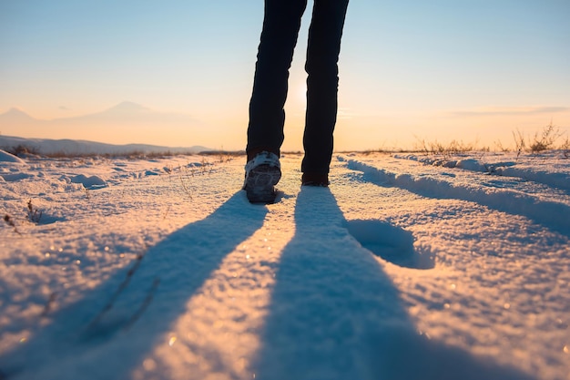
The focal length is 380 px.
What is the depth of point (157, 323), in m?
0.568
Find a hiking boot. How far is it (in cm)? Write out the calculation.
Position in the image: (262, 178)
Edges: (257, 202), (267, 151)
Apparent span = √((267 - 257)² + (202 - 151)²) = 52 px
True span ≈ 17.3 cm
Depth = focal length · true span / apparent span = 380 · 17.3 / 52 = 126.4 cm
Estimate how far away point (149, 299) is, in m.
0.607
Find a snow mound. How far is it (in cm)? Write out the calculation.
Position in the image: (89, 181)
Edges: (71, 178), (106, 184)
Apparent span = √((106 - 71)² + (184 - 178)²) = 36 px
True span ≈ 18.8 cm
Depth = focal length · true span / apparent span = 380 · 18.8 / 36 = 198.4 cm
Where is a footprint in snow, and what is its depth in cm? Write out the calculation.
Position in the image: (390, 243)
Edges: (347, 221), (434, 265)
Apparent span = √((434 - 347)² + (265 - 221)²) = 97 px
True span ≈ 24.0 cm
Depth = focal length · true span / apparent span = 380 · 24.0 / 97 = 94.0 cm
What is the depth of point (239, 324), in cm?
57.1
